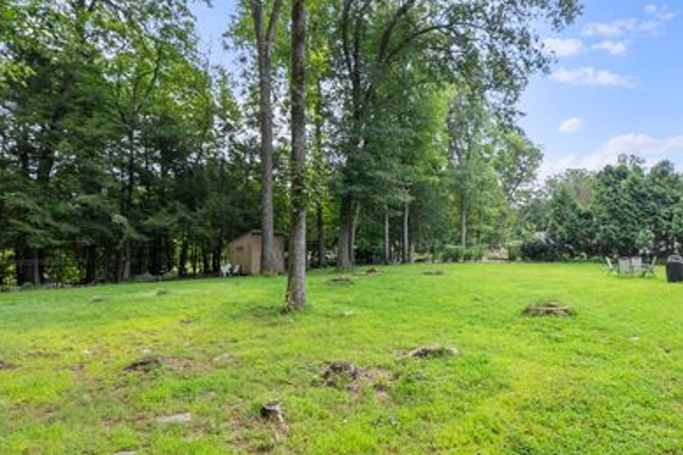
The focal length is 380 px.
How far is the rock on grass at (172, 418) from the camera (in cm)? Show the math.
Opposite edges: (155, 421), (192, 416)
Actual span ≈ 29.9 cm
Span in the image = √((192 − 155)² + (421 − 416)²) = 37 px
Distance = focal length × actual span / span in the image = 380 × 29.9 / 37 = 307.1 cm
